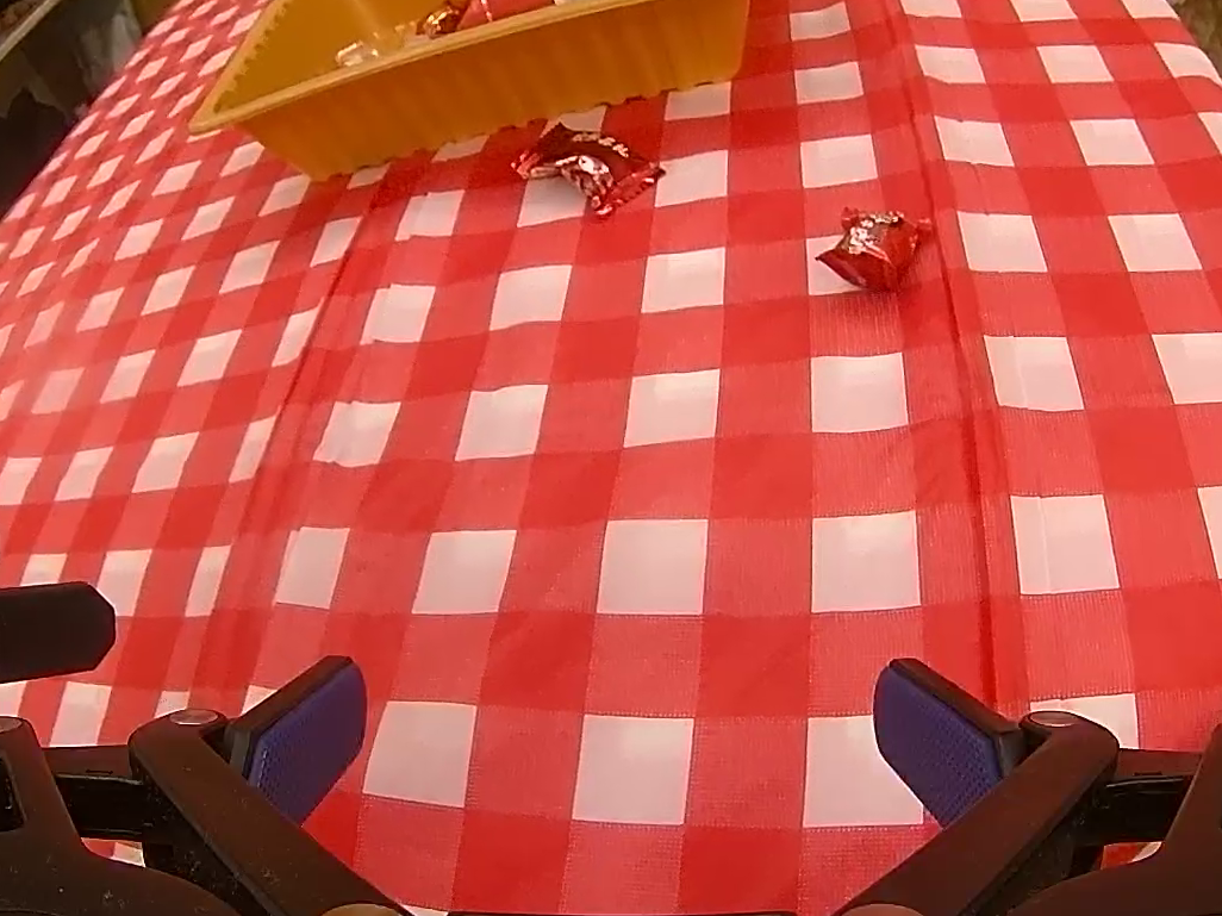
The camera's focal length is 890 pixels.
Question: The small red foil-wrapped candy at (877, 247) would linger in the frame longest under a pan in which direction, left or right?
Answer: right

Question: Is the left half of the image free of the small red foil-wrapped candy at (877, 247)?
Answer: yes

